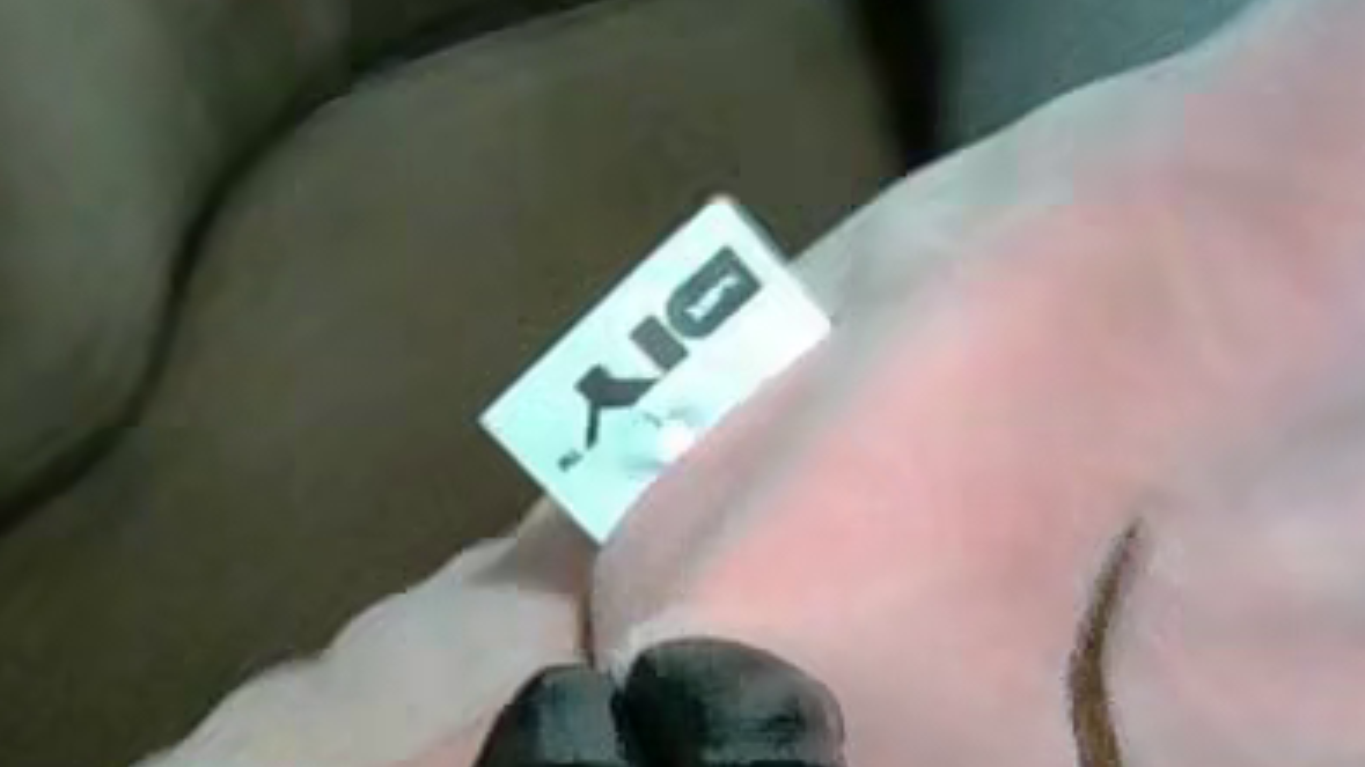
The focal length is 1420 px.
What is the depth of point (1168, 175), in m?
0.14
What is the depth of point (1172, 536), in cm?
13.1
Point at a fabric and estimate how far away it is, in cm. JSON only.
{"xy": [1179, 515], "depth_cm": 13.2}
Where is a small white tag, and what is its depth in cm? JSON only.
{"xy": [713, 314], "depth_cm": 15.0}
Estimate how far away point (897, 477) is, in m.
0.13
